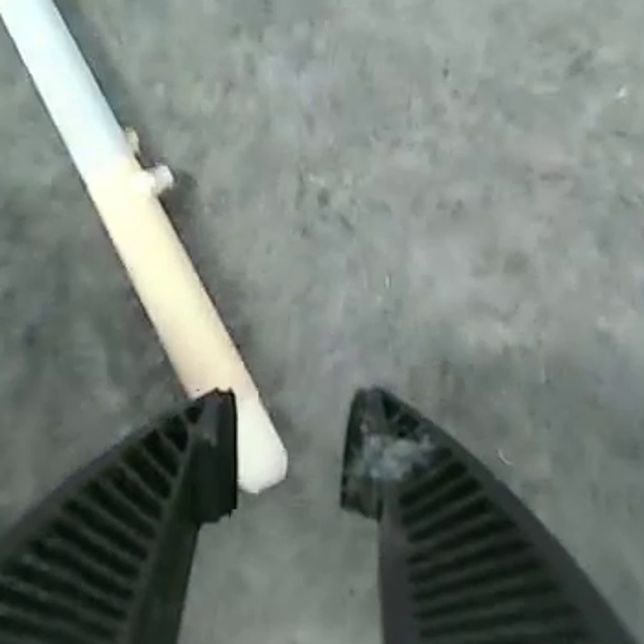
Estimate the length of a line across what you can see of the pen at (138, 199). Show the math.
Actual size ≈ 1.7 cm
Opposite edges: (101, 218), (172, 183)
Apparent size = √((172 − 101)² + (218 − 183)²) = 79 px
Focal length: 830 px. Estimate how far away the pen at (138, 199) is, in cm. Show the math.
Depth = focal length × actual size / apparent size = 830 × 1.7 / 79 = 17.9 cm
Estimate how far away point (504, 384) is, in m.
0.161
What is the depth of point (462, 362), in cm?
16.3
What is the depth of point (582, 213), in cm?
16.8
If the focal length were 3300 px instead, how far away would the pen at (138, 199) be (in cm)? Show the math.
Depth = focal length × actual size / apparent size = 3300 × 1.7 / 79 = 71.0 cm
